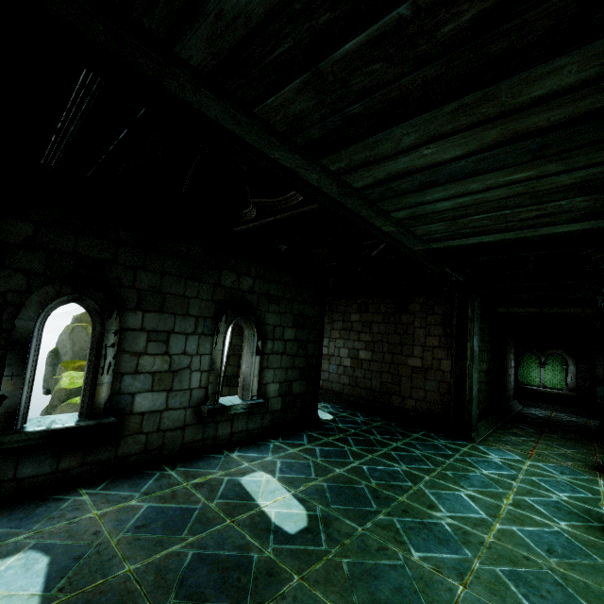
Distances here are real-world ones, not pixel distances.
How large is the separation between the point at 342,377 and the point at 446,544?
804 cm

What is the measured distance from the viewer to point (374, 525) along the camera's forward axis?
420 centimetres

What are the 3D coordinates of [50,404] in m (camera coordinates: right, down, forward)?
(-13.27, 5.40, 15.93)

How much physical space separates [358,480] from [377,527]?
1328 mm

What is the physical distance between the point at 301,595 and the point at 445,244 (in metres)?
5.31

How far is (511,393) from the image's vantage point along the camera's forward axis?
1466 cm

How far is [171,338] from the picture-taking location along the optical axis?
5684 mm

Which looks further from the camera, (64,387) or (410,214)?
(64,387)

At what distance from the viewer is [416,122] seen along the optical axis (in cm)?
251

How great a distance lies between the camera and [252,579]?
3.10 metres

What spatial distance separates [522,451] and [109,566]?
30.3ft

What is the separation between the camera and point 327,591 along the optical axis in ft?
9.98

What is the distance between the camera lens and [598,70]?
1.93 m

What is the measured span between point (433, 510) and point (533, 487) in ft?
8.82

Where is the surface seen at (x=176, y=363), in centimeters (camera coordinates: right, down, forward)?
(-240, 118, 575)

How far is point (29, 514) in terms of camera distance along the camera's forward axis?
3.80m

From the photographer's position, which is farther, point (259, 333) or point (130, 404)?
point (259, 333)

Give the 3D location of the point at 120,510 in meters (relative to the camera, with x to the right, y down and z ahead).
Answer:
(-2.44, 2.79, 4.05)

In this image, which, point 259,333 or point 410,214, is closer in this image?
point 410,214

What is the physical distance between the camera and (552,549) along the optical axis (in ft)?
13.1

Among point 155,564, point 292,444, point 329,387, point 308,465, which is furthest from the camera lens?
point 329,387

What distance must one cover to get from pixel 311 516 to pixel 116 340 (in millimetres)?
4087

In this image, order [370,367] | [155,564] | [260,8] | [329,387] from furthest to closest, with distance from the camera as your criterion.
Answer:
[329,387]
[370,367]
[155,564]
[260,8]
